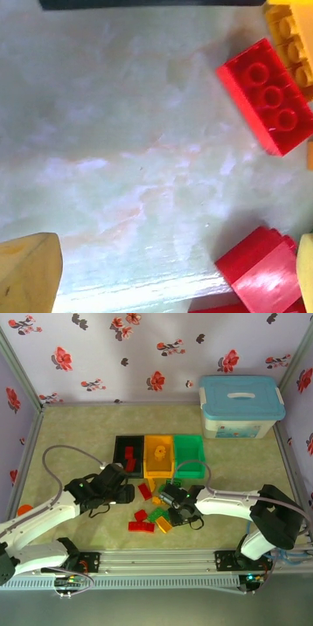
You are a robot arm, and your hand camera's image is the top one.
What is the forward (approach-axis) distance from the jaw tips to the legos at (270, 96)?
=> About 11.8 centimetres
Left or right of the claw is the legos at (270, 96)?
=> Right
